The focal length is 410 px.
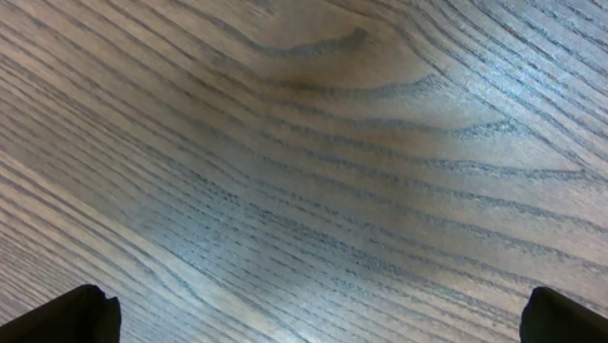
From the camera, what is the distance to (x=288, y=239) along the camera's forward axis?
17.2 centimetres

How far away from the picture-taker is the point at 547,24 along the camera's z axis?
13.6 centimetres

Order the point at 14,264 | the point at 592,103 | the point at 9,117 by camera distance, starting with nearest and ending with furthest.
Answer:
the point at 592,103
the point at 9,117
the point at 14,264

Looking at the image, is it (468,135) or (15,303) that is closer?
(468,135)

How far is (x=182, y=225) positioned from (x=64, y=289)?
0.241 feet

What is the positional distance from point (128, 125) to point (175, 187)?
0.105 feet

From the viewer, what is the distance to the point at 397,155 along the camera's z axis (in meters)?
0.156

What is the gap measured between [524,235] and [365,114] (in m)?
0.078

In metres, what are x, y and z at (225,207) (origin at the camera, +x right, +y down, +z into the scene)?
(-0.033, 0.015, 0.172)

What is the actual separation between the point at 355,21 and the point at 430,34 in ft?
0.088

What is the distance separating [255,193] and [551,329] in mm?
114

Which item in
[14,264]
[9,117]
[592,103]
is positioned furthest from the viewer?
[14,264]

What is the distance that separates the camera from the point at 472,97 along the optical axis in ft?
0.480

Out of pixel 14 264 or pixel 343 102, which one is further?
pixel 14 264

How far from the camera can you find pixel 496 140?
14.9 cm

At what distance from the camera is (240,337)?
0.621 ft

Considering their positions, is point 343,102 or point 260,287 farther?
point 260,287

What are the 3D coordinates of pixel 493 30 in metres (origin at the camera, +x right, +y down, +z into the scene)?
(0.066, -0.049, 0.139)

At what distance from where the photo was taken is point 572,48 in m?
0.137

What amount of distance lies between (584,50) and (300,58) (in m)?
0.098

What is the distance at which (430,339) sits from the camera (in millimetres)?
175

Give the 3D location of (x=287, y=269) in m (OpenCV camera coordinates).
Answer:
(-0.007, 0.042, 0.176)

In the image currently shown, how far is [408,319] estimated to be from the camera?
0.572 ft
